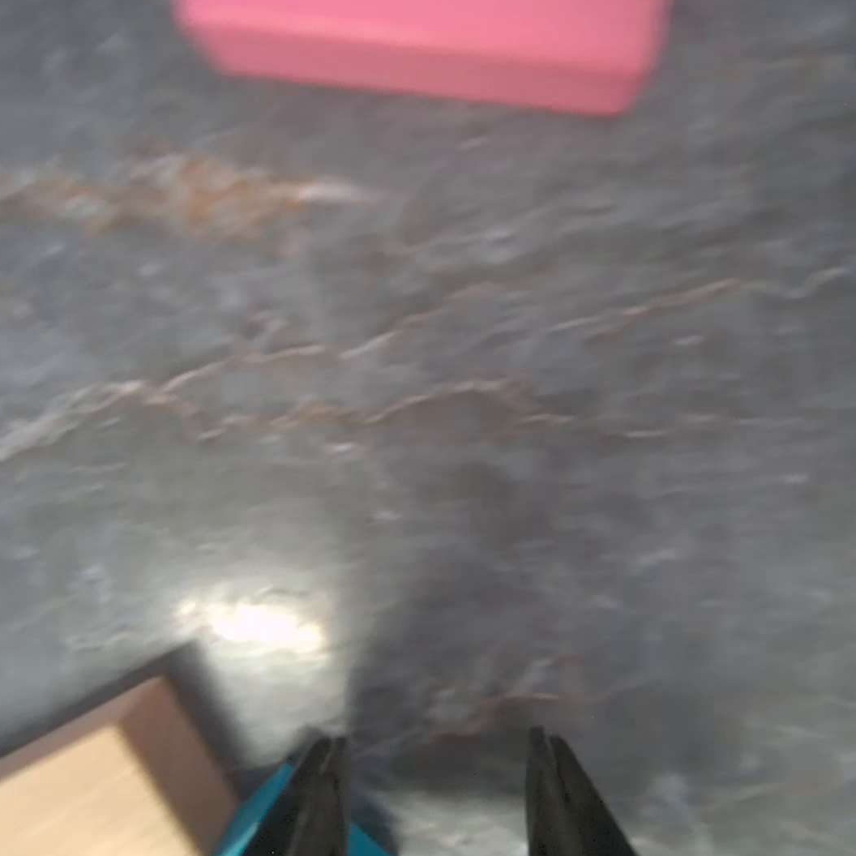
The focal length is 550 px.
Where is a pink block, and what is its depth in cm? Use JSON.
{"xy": [561, 50], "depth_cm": 6.7}
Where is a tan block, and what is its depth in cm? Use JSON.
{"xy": [85, 820], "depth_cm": 9.2}
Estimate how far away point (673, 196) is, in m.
0.083
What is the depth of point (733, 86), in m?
0.080
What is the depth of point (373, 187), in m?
0.085
